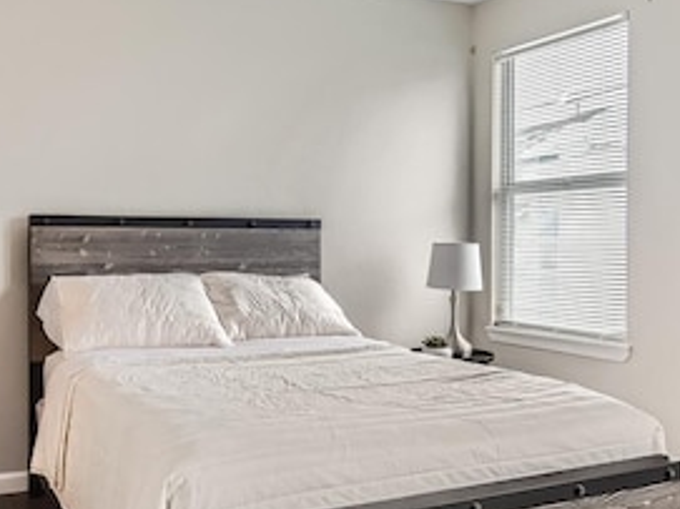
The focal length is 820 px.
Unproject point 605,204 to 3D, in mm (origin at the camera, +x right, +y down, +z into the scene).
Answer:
(1333, -253, 4233)

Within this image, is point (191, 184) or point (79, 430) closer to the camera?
point (79, 430)

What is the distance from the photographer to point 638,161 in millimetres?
3994

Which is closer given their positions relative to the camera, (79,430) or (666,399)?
(79,430)

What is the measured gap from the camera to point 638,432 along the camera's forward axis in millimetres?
2429

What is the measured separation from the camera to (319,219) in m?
4.50

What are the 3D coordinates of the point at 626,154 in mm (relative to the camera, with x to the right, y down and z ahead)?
(1379, -487, 4079)

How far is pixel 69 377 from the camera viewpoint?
2.91 meters

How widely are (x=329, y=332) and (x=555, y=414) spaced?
1.62m

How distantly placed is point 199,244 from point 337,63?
1322 millimetres

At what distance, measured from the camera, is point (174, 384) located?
257cm

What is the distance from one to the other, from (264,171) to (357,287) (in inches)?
34.1

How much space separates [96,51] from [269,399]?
2.27m

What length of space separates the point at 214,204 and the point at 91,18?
1.08m

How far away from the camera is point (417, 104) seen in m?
4.84

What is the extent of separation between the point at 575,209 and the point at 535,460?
2.43 m

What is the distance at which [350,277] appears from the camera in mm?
4633

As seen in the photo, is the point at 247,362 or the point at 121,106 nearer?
the point at 247,362

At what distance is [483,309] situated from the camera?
4973 millimetres

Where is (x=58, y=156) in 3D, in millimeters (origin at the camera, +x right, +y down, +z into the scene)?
(-1333, -463, 3769)

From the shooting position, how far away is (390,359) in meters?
3.18

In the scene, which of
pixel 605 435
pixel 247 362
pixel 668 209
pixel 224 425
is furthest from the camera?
pixel 668 209

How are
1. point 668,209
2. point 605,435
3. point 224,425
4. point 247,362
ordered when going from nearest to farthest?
point 224,425 → point 605,435 → point 247,362 → point 668,209
